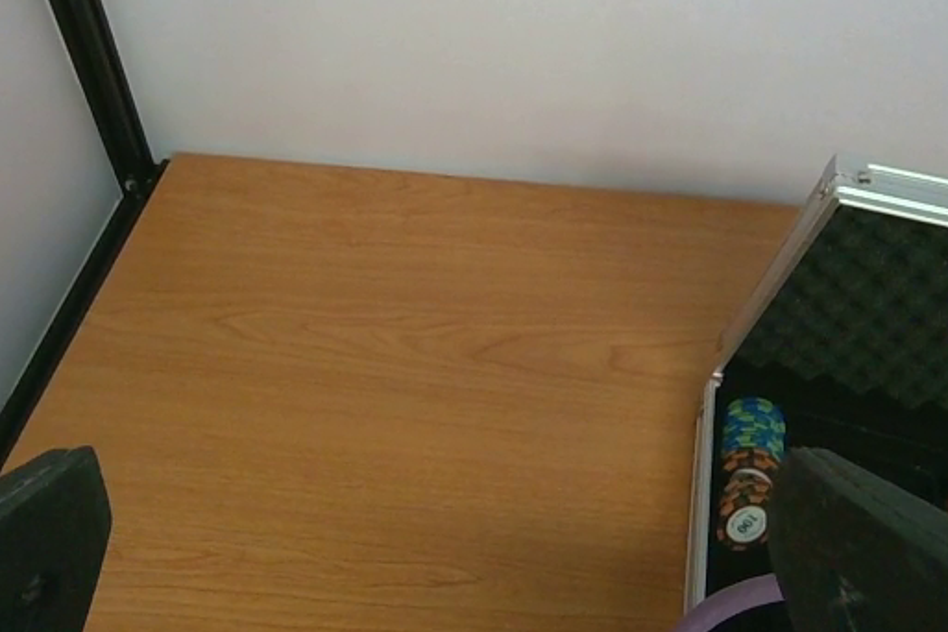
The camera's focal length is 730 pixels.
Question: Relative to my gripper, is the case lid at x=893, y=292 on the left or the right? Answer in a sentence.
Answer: It's right for the case lid at x=893, y=292.

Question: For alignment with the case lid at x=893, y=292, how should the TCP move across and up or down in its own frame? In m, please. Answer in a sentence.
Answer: Move 0.253 m right and 0.126 m down.

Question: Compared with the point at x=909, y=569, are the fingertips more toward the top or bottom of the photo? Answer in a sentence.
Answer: The fingertips are closer to the top edge than the point at x=909, y=569.

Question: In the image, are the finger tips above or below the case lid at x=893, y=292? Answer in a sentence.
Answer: The finger tips appear below the case lid at x=893, y=292 in the image.

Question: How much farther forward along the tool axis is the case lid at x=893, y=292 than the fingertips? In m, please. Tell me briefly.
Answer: Something like 0.277 m.

